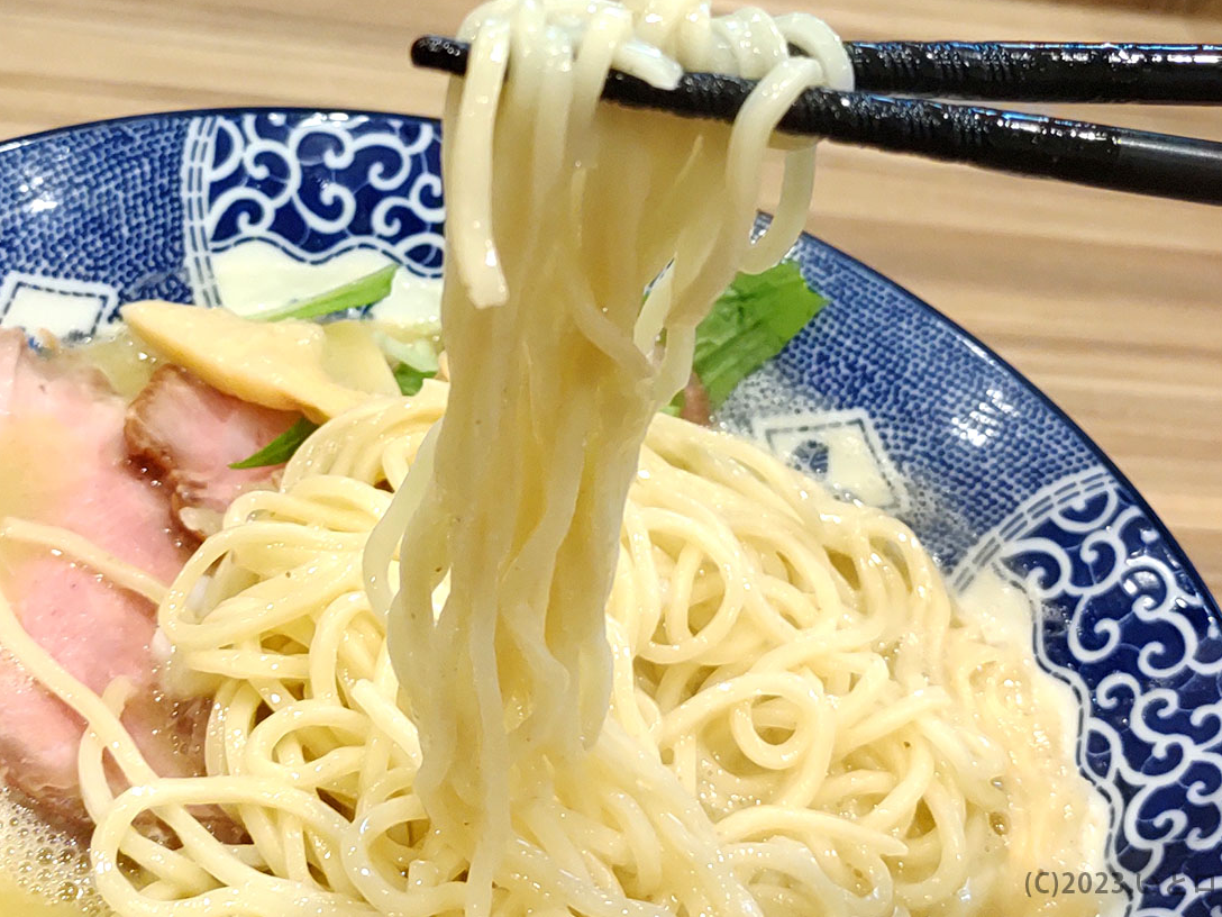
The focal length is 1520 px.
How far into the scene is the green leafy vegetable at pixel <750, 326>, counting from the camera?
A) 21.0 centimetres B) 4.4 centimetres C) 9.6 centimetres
A
